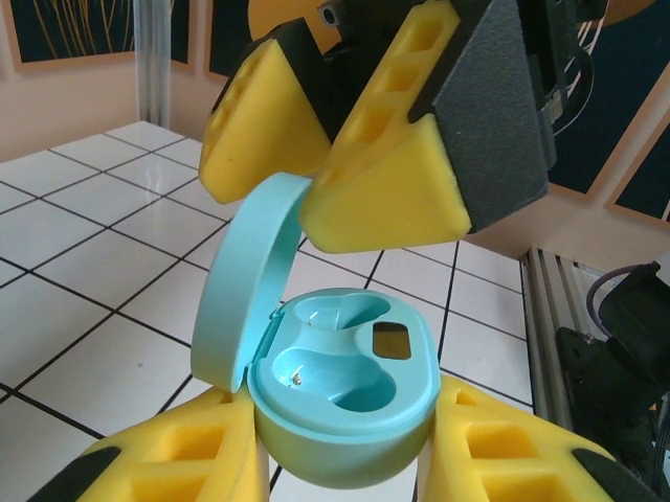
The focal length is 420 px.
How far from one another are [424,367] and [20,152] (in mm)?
688

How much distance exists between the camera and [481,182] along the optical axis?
9.6 centimetres

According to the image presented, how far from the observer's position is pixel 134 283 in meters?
0.42

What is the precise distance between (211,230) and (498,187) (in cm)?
46.3

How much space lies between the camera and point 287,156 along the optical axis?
172mm

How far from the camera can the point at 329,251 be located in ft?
0.35

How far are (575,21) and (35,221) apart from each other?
1.731 ft

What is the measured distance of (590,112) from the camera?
0.58 meters

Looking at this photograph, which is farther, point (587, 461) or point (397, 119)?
point (397, 119)

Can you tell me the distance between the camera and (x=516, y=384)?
42.4 cm

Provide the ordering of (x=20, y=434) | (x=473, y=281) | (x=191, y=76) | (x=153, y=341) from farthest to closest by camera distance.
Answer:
(x=191, y=76), (x=473, y=281), (x=153, y=341), (x=20, y=434)

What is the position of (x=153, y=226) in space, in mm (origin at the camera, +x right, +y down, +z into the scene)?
(-218, -33, 501)

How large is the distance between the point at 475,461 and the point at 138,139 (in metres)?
0.75

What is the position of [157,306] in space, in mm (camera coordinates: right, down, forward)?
(-169, 52, 399)

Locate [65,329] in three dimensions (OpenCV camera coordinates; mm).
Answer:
(-231, 66, 353)

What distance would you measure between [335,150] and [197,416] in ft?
0.21

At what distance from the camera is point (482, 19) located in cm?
8.4

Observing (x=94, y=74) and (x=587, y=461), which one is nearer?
(x=587, y=461)

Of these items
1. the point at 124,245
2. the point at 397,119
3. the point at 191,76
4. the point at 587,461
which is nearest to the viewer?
the point at 587,461

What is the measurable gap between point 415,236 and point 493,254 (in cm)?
58.6

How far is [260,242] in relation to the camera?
0.255 ft

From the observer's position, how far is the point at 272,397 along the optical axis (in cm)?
7.5

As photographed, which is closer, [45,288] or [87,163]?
[45,288]
